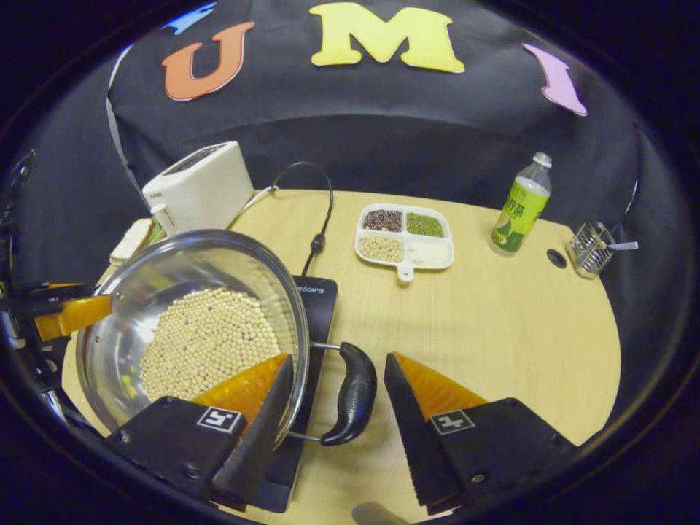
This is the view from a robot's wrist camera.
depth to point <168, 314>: 20.1 cm
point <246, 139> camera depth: 56.5 cm
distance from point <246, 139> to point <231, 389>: 71.7 cm
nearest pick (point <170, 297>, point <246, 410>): Point <246, 410>
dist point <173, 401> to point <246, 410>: 3.2 cm
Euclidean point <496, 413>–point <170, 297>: 30.1 cm
